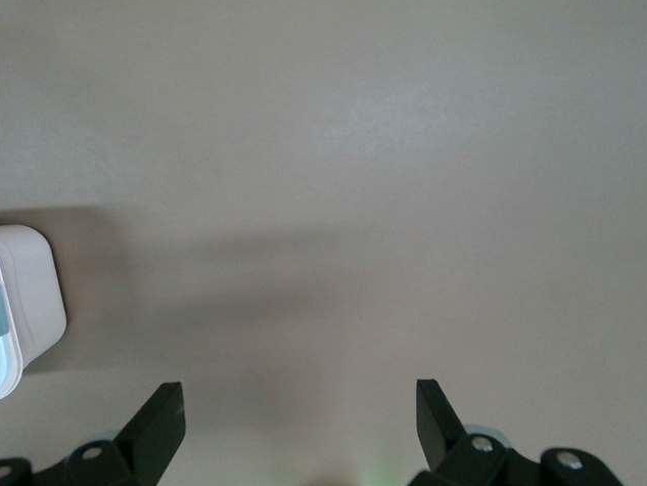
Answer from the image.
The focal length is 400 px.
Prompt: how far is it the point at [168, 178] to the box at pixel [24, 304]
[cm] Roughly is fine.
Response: It's about 25 cm.

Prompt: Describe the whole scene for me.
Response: The camera looks at a plain, mostly empty grey-beige surface with soft shadows on it. A white plastic-looking object with a light blue part is cut off by the left edge. Two black gripper fingers with metal screws or bolts reach in from the bottom.

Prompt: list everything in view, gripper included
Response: white and light blue object, two black gripper fingers, plain surface

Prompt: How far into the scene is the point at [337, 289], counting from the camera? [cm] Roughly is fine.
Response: It's roughly 61 cm from the lens.

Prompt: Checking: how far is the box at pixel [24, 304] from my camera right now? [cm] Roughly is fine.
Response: Looks like 52 cm.

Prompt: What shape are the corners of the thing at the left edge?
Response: Its visible corners are rounded.

